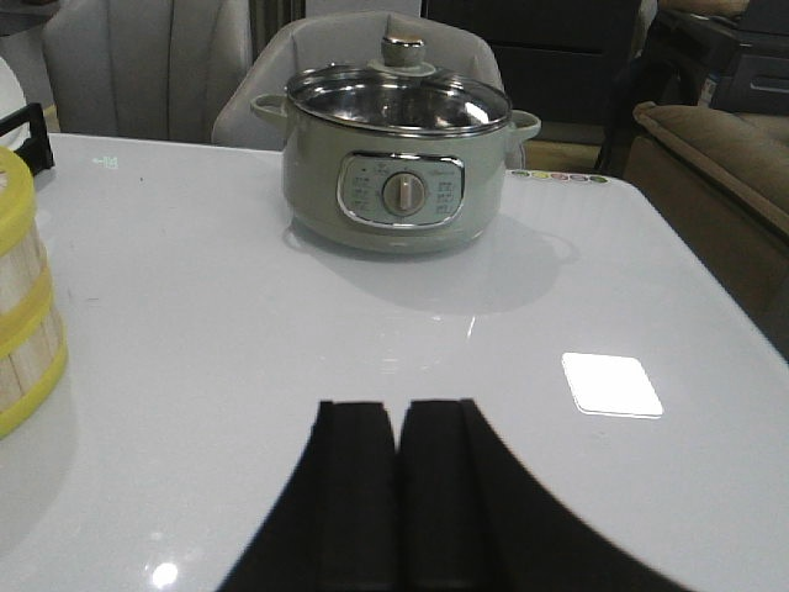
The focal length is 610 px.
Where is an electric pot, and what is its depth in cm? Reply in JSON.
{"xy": [398, 142], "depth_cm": 55.1}
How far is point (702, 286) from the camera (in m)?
0.645
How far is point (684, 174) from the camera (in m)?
1.428
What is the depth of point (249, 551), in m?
0.075
